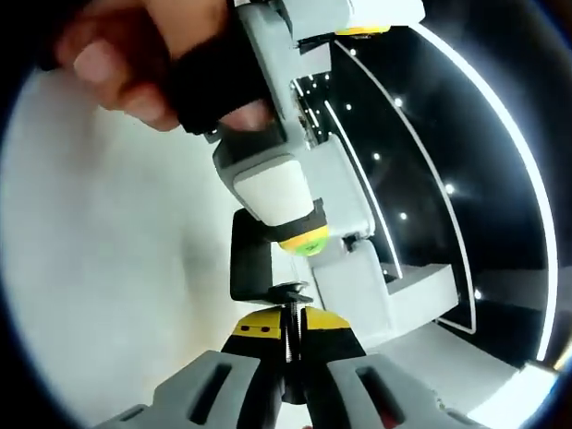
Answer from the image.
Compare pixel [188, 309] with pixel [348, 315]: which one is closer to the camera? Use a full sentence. Between pixel [348, 315] and pixel [188, 309], the nearer to the camera turns out to be pixel [188, 309].
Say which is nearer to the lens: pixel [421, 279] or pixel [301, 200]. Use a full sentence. In the comparison between pixel [421, 279] and pixel [301, 200], the closer to the camera is pixel [301, 200].
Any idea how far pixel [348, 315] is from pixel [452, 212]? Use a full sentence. The segment joining pixel [348, 315] and pixel [452, 212] has a length of 2596 mm.
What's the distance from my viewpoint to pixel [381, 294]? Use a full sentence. Seen from the camera, pixel [381, 294] lies at a depth of 599 mm.
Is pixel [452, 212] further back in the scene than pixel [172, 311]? yes
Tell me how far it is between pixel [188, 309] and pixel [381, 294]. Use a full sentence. The direct distance between pixel [188, 309] and pixel [381, 294] works out to 685 mm.
